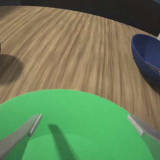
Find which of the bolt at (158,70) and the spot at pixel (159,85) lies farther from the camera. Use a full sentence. In terms of distance to the camera, between the bolt at (158,70) and the spot at pixel (159,85) the larger belongs to the bolt at (158,70).
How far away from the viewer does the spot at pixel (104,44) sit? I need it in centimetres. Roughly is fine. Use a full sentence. Relative to the camera, the spot at pixel (104,44) sits at a depth of 25 cm.
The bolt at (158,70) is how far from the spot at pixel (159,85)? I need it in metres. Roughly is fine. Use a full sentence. As the crow flies, the spot at pixel (159,85) to the bolt at (158,70) is 0.06 m.
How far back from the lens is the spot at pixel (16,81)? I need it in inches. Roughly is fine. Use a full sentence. The spot at pixel (16,81) appears at a camera distance of 6 in.
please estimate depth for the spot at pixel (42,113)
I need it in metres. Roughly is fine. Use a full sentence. The spot at pixel (42,113) has a depth from the camera of 0.13 m.
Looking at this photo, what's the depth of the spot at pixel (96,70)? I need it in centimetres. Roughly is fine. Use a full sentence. The spot at pixel (96,70) sits 20 cm from the camera.
